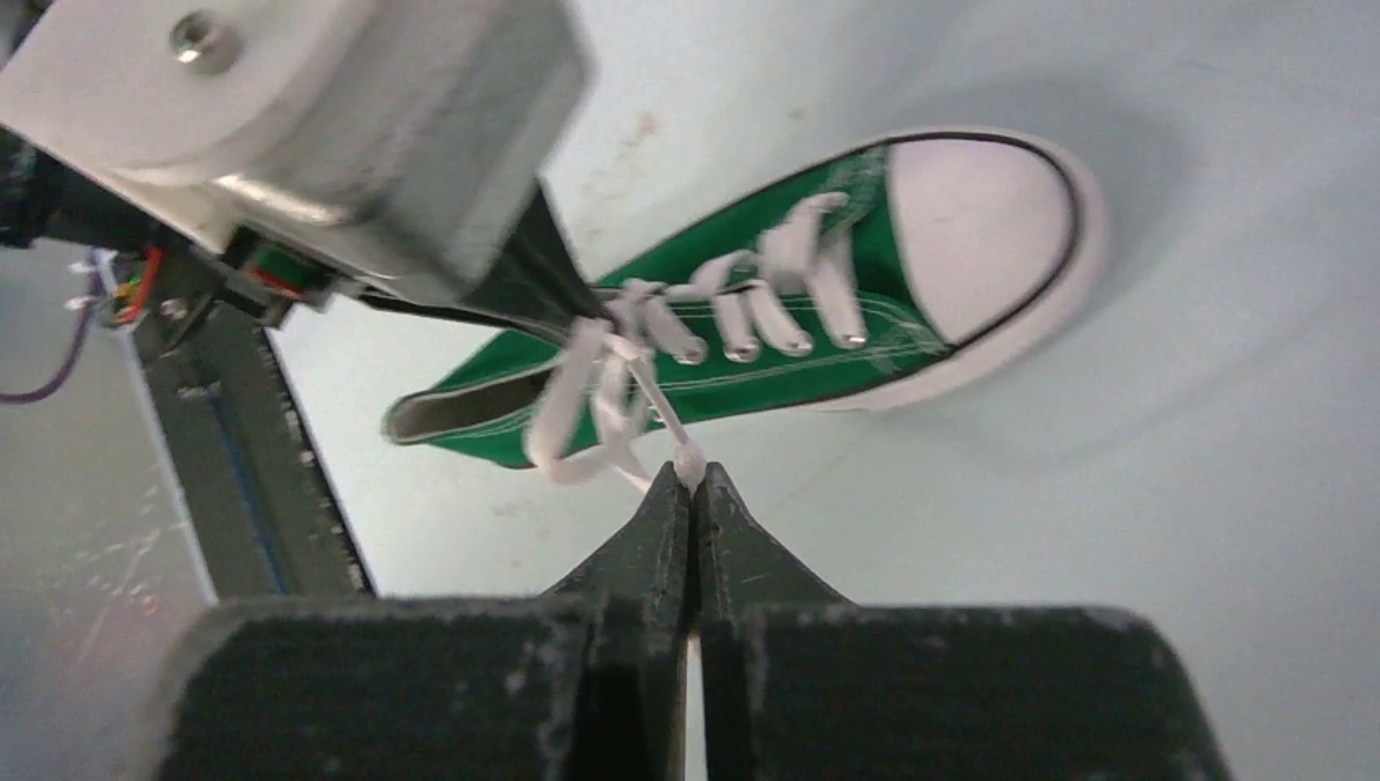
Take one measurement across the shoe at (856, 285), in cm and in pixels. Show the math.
Physical size ≈ 24.9 cm
Endpoints: (439, 445), (1100, 193)
Apparent size = √((1100 − 439)² + (445 − 193)²) = 707 px
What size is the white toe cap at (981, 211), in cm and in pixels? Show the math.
Physical size ≈ 5.6 cm
Endpoints: (972, 140), (997, 319)
Apparent size = √((997 − 972)² + (319 − 140)²) = 181 px
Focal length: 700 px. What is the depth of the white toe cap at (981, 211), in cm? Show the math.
Depth = focal length × physical size ÷ apparent size = 700 × 5.6 ÷ 181 = 21.7 cm
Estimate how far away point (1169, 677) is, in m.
0.032
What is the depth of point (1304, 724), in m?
0.204
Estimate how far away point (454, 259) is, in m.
0.082
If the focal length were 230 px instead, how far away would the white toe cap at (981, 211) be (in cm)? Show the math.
Depth = focal length × physical size ÷ apparent size = 230 × 5.6 ÷ 181 = 7.1 cm
